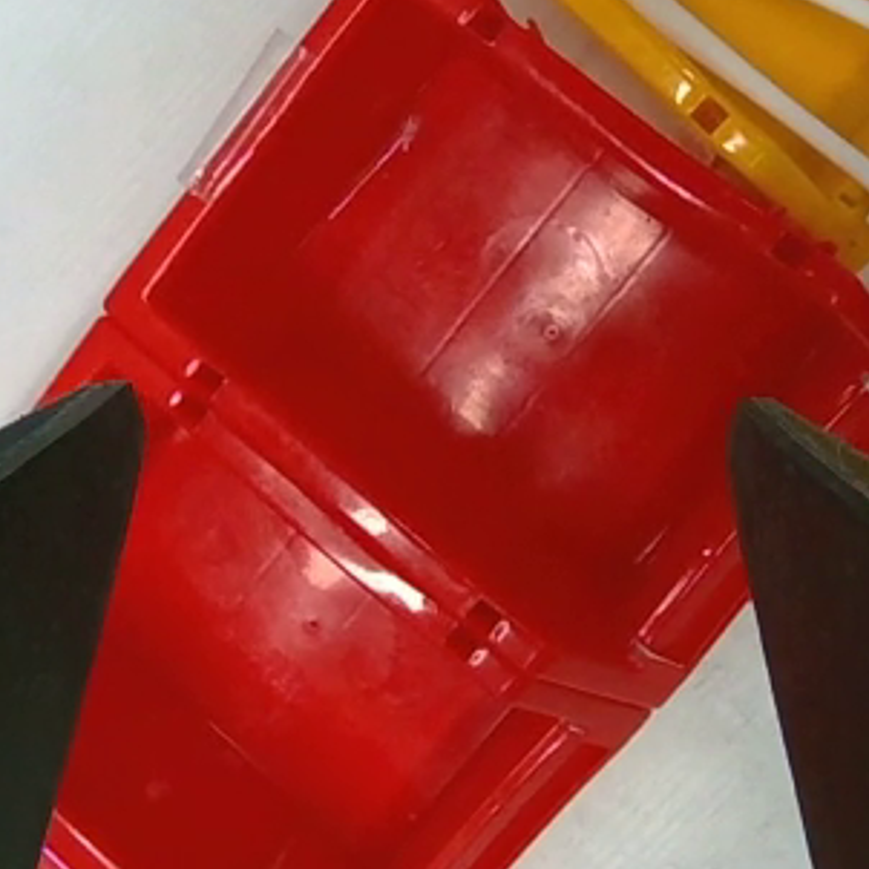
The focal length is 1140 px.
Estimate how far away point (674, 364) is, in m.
0.339
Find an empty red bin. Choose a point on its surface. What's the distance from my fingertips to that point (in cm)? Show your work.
Where the fingertips would meet: at (427, 419), depth ~ 14.9 cm
Empty red bin: at (502, 280), depth ~ 34.8 cm
Ahead = object depth - fingertip depth = 34.8 - 14.9 = 19.9 cm
Right of the fingertips ~ 1.6 cm
Down from the fingertips ~ -2.0 cm
Distance = sqrt(ahead**2 + right**2 + down**2) = sqrt(19.9**2 + 1.6**2 + (-2.0)**2) = 20.1 cm
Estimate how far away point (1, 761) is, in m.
0.109
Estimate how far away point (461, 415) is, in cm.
35.0
